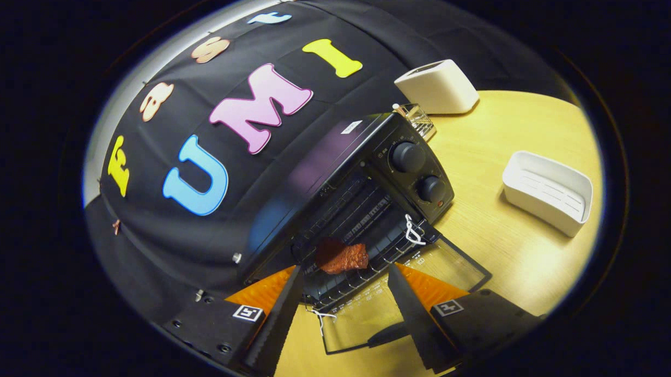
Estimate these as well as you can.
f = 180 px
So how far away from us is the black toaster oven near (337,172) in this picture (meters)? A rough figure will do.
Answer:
0.17
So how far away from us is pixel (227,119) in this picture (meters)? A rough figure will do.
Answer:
0.55
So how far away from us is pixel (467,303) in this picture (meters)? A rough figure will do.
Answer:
0.05
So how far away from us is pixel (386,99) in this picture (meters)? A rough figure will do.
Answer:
0.67
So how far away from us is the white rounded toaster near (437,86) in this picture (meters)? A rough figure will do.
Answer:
0.32
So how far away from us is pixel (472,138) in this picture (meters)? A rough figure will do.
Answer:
0.30
